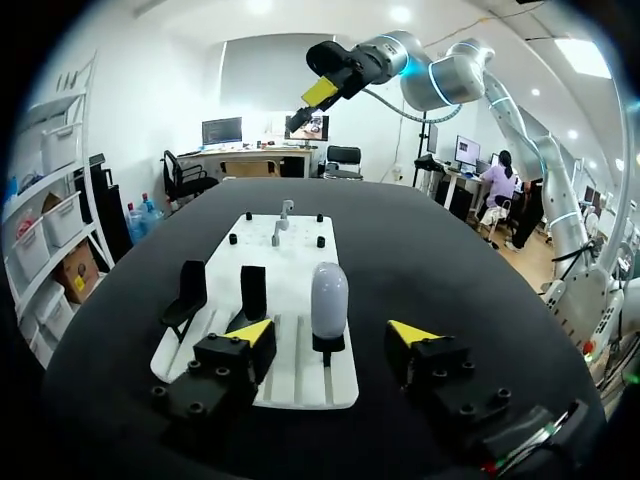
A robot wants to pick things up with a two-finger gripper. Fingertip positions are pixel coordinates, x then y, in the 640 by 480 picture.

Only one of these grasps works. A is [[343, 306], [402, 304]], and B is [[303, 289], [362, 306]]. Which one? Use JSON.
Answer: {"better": "B", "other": "finger_hits_object"}

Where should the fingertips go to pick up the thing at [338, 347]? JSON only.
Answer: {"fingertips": [[293, 315], [361, 317]]}

